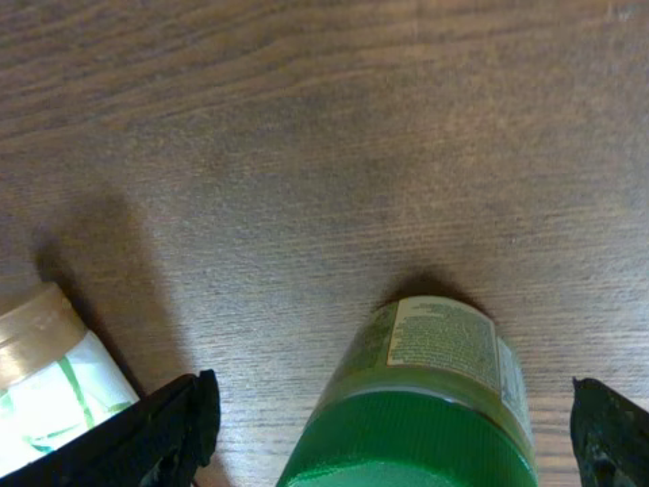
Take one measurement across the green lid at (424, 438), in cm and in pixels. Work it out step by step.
Physical size ≈ 5.0 cm
Endpoints: (300, 438), (509, 438)
Size in pixels = 509 - 300 = 209 px
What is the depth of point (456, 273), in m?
0.16
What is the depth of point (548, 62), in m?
0.13
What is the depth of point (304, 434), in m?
0.11
